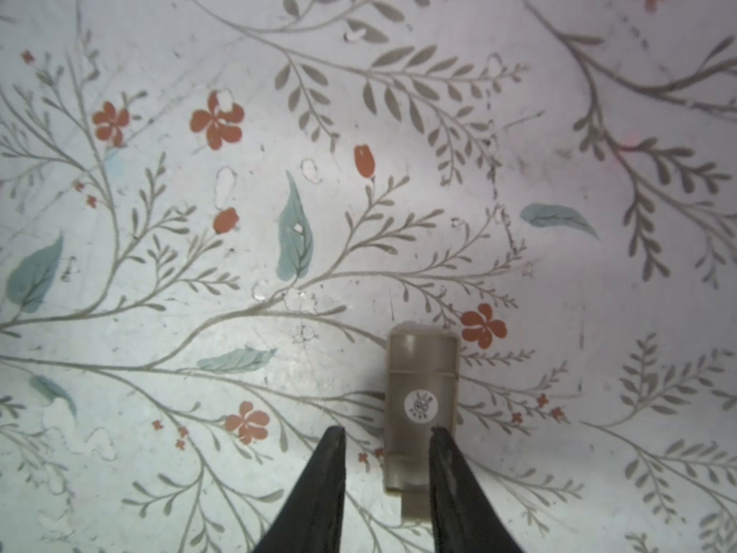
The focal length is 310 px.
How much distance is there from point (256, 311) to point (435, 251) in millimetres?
63

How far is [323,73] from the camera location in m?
0.094

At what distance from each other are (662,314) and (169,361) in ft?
0.544

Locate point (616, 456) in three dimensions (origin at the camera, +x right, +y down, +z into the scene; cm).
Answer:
(8.4, 5.7, 10.1)

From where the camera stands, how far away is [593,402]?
0.325ft

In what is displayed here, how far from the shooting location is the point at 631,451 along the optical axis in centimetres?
10.0

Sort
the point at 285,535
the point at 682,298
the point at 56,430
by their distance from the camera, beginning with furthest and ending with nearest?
the point at 56,430
the point at 682,298
the point at 285,535

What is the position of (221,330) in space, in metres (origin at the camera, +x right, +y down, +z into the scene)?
(-0.050, 0.017, 0.111)

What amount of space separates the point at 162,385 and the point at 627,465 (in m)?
0.164

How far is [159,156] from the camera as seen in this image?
104mm

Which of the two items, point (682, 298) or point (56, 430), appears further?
point (56, 430)

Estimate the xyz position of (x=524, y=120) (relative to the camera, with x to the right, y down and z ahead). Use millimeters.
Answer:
(47, -44, 89)

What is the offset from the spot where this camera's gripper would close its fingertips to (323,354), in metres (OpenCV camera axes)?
(-0.020, -0.023, 0.012)

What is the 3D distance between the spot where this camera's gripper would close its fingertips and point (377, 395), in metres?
0.016

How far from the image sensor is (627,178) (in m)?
0.088

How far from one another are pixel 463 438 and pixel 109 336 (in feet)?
0.422

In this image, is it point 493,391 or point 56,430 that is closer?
point 493,391

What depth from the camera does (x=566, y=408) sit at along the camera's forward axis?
10.0cm

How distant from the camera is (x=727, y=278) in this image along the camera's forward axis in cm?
8.9

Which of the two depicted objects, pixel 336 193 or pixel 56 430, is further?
pixel 56 430

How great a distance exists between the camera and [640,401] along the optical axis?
0.097 metres

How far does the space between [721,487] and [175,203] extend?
0.203 meters

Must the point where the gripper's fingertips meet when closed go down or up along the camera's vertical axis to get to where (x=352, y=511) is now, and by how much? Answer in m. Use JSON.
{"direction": "down", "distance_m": 0.032}

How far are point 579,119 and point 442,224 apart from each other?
0.050 meters

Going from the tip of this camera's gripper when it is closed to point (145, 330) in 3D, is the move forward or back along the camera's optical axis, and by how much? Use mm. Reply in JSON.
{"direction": "forward", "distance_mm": 19}

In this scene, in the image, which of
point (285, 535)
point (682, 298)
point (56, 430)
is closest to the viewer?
point (285, 535)

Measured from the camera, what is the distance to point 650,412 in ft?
0.319
